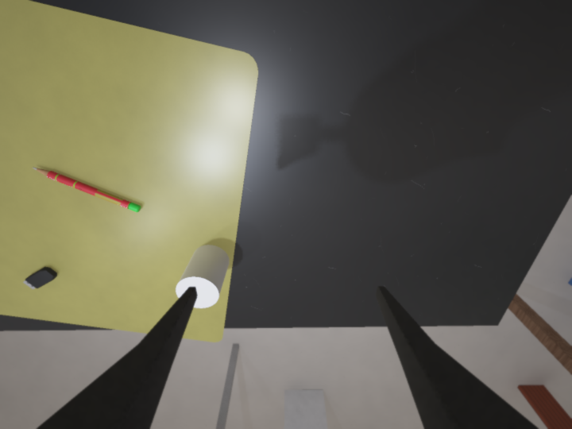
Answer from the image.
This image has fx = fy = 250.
Question: What planar nudge makes the fingers point straight at the pen seen at (90, 190), in centimetres? Count right and up as positive.
Answer: -19.8, 1.4

Question: What planar nudge makes the fingers point straight at the point at (402, 12), in centimetres? Use signs: + is right and up.
Answer: 8.8, 15.8

Question: What planar nudge makes the fingers point straight at the point at (298, 322), in centimetres? Use signs: + is right and up.
Answer: 1.7, -19.3

Question: What planar nudge makes the fingers point straight at the point at (543, 110), in centimetres? Use signs: + is right and up.
Answer: 22.8, 8.9

Question: lateral offset of the cylinder seen at (205, 275) from the gripper fingers, in centimetres? Positive means right.
Answer: -8.1

